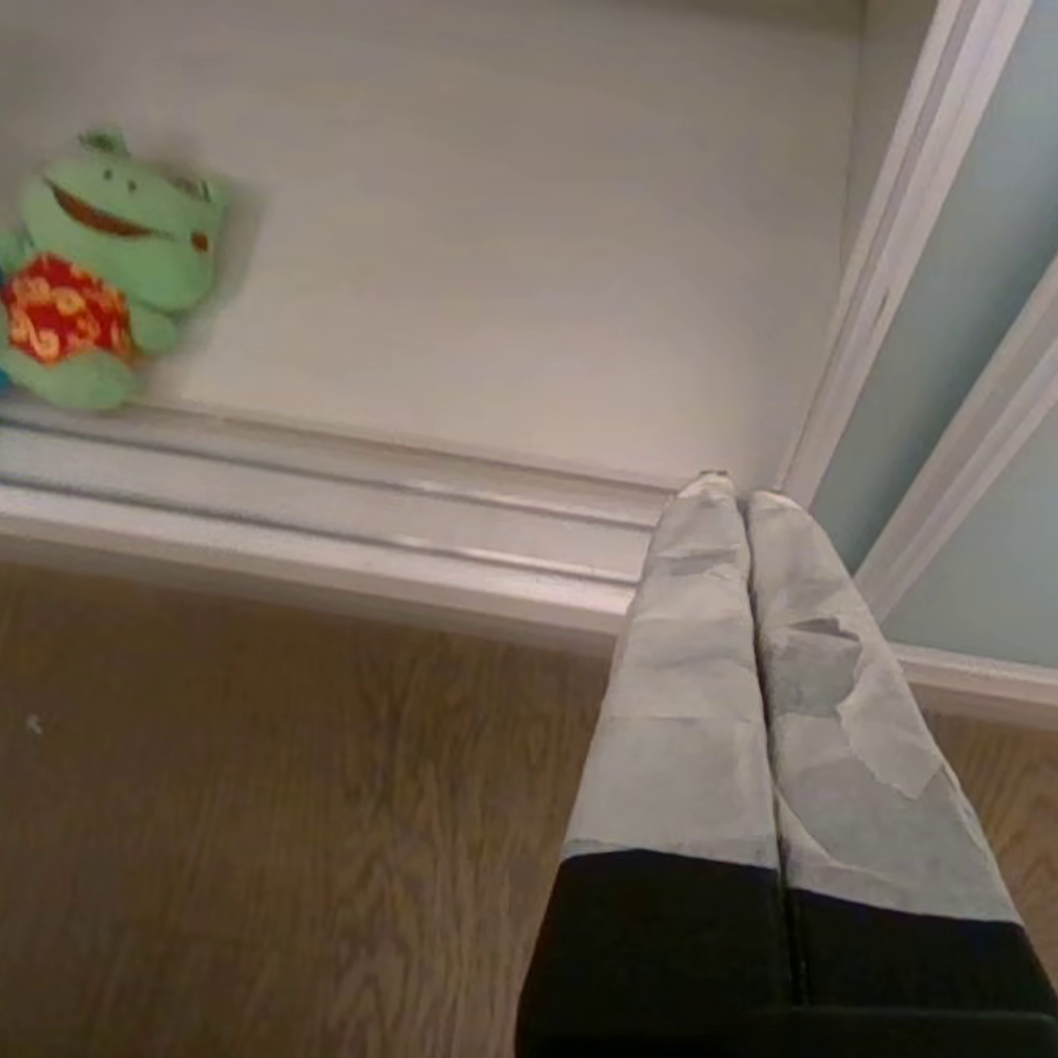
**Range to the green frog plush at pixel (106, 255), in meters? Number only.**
0.676

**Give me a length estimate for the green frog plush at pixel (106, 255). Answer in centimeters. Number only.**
17.3

